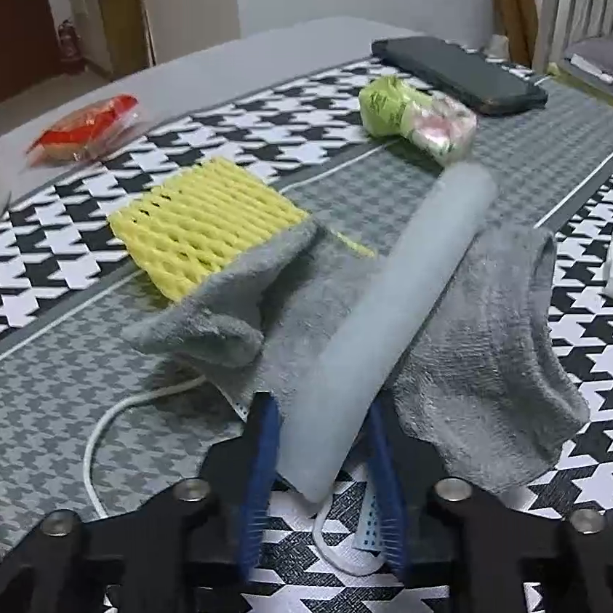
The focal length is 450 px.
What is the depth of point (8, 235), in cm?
22.1
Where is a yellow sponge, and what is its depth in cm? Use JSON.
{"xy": [214, 211], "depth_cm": 18.6}
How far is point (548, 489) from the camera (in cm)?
12.0
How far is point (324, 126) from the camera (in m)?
0.281
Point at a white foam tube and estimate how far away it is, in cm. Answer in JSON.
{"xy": [335, 395], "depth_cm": 10.7}
